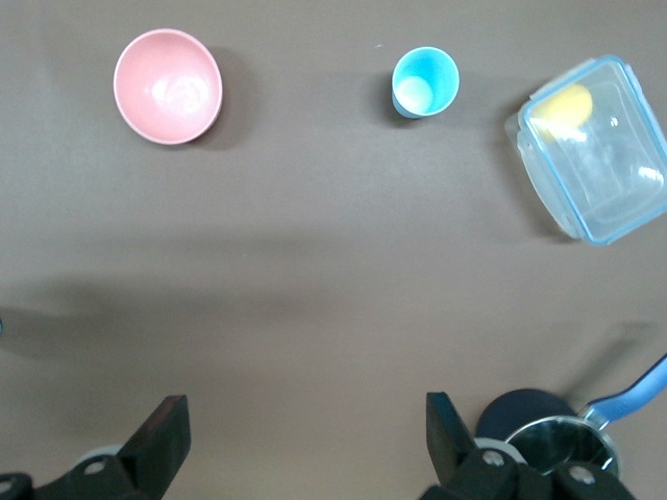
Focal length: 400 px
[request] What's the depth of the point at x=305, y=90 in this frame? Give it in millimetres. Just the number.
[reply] 535
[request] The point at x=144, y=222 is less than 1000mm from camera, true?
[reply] yes
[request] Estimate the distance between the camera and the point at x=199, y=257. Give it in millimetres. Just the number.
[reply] 574
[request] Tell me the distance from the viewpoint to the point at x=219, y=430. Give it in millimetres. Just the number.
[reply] 619
